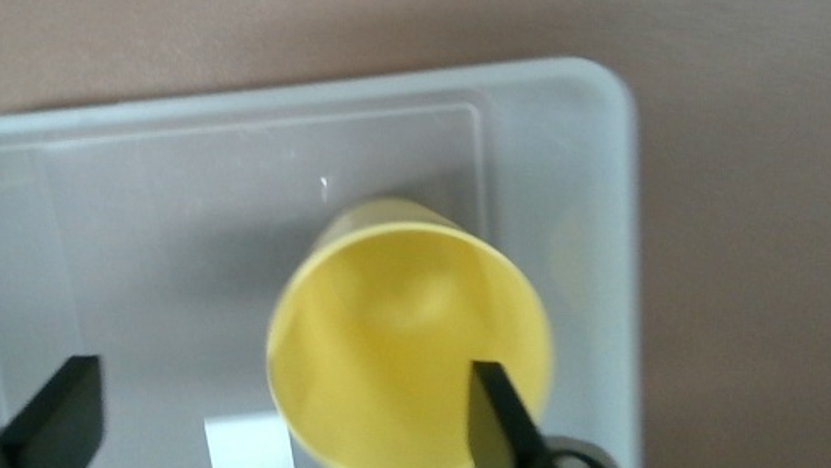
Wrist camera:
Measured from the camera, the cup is 10.1 in away.
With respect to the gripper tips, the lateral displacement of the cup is 1.5 in right.
